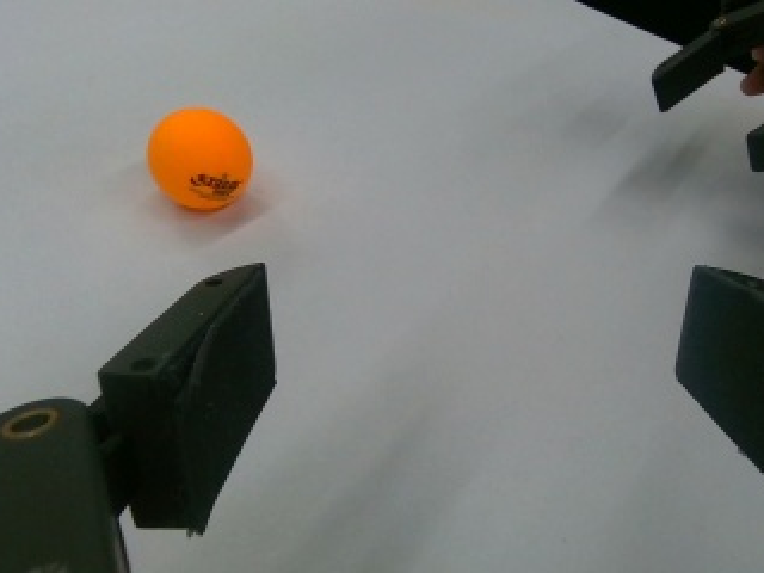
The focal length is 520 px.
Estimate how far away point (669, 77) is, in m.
0.274
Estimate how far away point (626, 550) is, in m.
0.163
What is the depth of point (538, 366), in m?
0.203
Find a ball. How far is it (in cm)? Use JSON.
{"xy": [201, 158], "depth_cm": 19.7}
